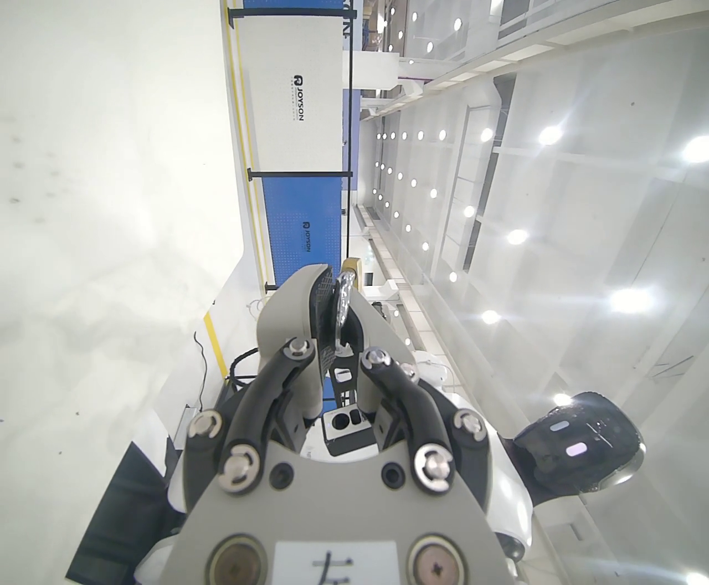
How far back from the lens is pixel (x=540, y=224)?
approx. 4015 millimeters
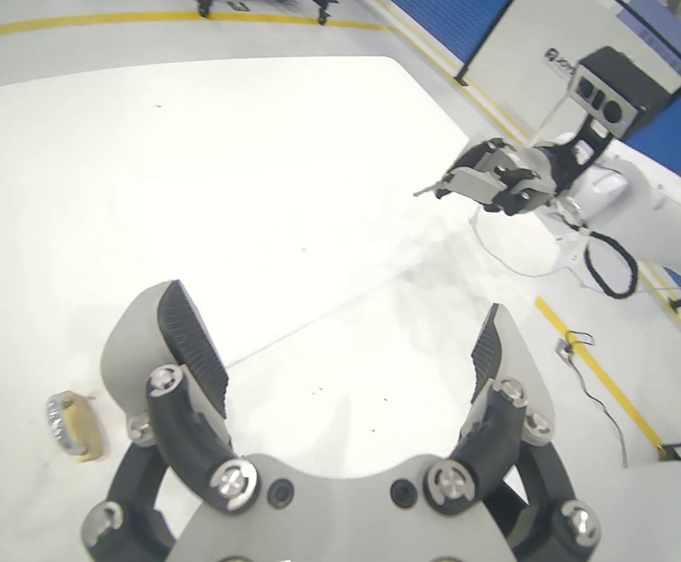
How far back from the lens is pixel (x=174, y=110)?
approx. 352 millimeters
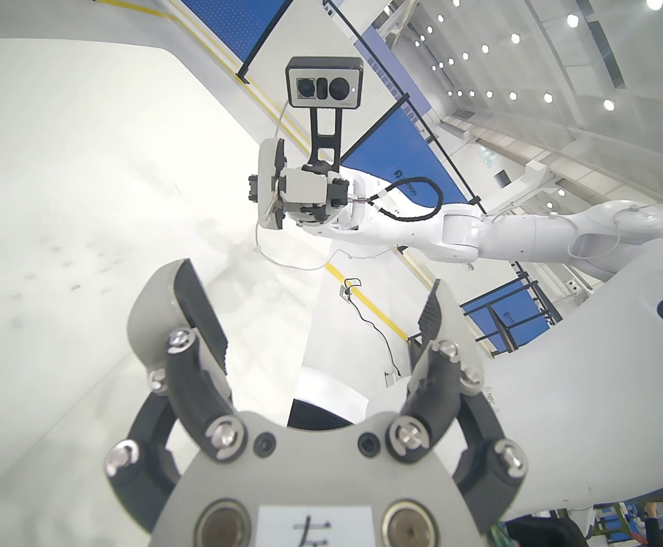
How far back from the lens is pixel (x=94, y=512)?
approx. 157 millimeters
